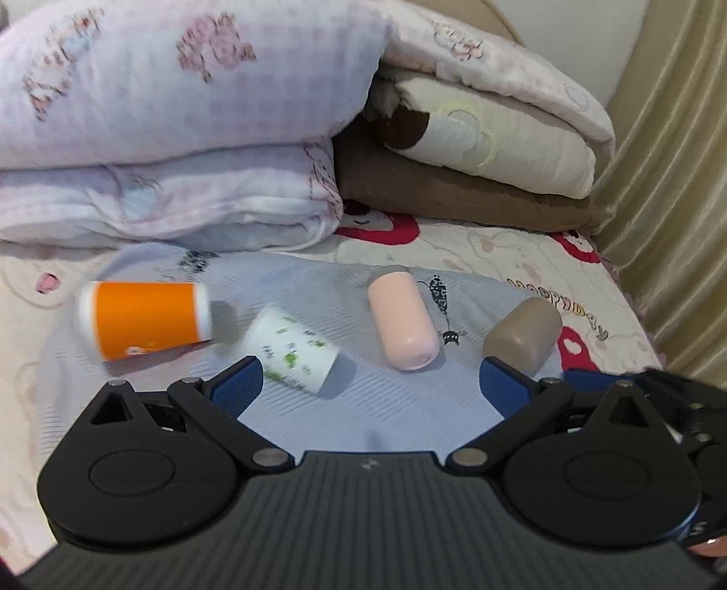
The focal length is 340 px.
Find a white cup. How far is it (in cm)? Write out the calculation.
Pixel: (296, 354)
Edges: (249, 326), (326, 378)
Size in pixels = √((326 - 249)² + (378 - 326)²) = 93 px
Real size ≈ 8.3 cm
Depth = focal length · real size / size in pixels = 340 · 8.3 / 93 = 30.3 cm
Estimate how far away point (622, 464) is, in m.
0.047
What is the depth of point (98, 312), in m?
0.235
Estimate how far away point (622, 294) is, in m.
0.644
